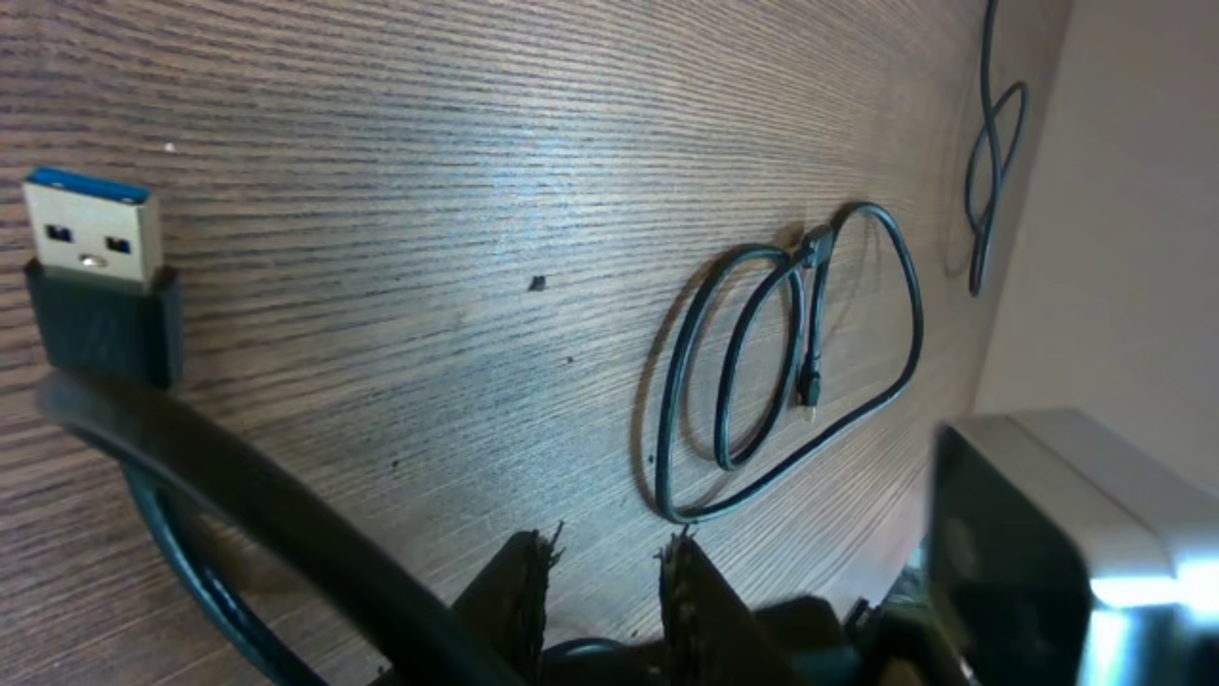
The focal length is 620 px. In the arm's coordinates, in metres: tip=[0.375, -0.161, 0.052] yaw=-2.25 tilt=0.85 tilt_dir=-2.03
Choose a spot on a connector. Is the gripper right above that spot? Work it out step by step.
Connector: pixel (103, 286)
Spot straight below the gripper: (381, 434)
Gap right in the image ~ -0.045 m
Gap up in the image ~ 0.042 m
Image right, in the arm's axes = (cos(yaw), sin(yaw)) = (cos(-2.25), sin(-2.25)) = (-0.628, -0.778)
Image up, in the arm's axes = (-sin(yaw), cos(yaw)) = (0.778, -0.628)
Move = gap right * image right + gap up * image up = -0.045 * (-0.628, -0.778) + 0.042 * (0.778, -0.628) = (0.061, 0.009) m
Target = tip + move = (0.375, -0.161) + (0.061, 0.009) = (0.436, -0.152) m
Length of the move = sqrt(0.061**2 + 0.009**2) = 0.062 m
Lined up (within 0.02 m)? 0.062 >= 0.02, so no
